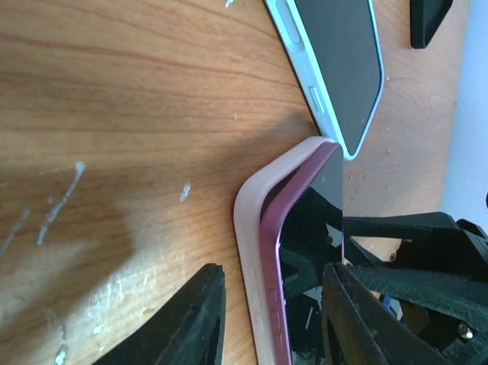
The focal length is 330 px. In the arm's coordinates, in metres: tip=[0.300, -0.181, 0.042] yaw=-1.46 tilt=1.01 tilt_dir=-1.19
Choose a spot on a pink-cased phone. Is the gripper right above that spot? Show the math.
Pink-cased phone: at (252, 199)
Where the gripper would land: (189, 253)
Error right in the picture ~ 0.019 m
Error up in the picture ~ 0.017 m
Picture right, in the arm's axes = (cos(yaw), sin(yaw)) = (cos(-1.46), sin(-1.46)) = (0.111, -0.994)
Picture up, in the arm's axes = (-sin(yaw), cos(yaw)) = (0.994, 0.111)
Move = error right * picture right + error up * picture up = 0.019 * (0.111, -0.994) + 0.017 * (0.994, 0.111) = (0.019, -0.017) m
New position = tip + move = (0.300, -0.181) + (0.019, -0.017) = (0.319, -0.198) m
Length of the move = sqrt(0.019**2 + (-0.017)**2) = 0.025 m
Lined up (within 0.02 m)? 0.025 >= 0.02, so no
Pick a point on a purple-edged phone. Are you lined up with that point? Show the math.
Purple-edged phone: at (301, 221)
Where the gripper would land: (189, 253)
Error right in the picture ~ 0.034 m
Error up in the picture ~ 0.006 m
Picture right, in the arm's axes = (cos(yaw), sin(yaw)) = (cos(-1.46), sin(-1.46)) = (0.111, -0.994)
Picture up, in the arm's axes = (-sin(yaw), cos(yaw)) = (0.994, 0.111)
Move = error right * picture right + error up * picture up = 0.034 * (0.111, -0.994) + 0.006 * (0.994, 0.111) = (0.010, -0.033) m
New position = tip + move = (0.300, -0.181) + (0.010, -0.033) = (0.310, -0.214) m
Length of the move = sqrt(0.010**2 + (-0.033)**2) = 0.034 m
Lined up (within 0.02 m)? 0.034 >= 0.02, so no
